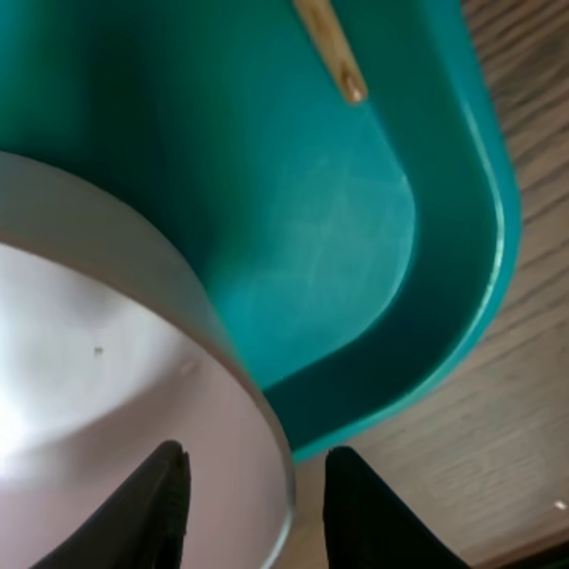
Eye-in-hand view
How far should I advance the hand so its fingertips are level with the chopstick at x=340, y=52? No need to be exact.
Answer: ~3 centimetres
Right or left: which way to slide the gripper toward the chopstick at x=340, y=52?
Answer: right
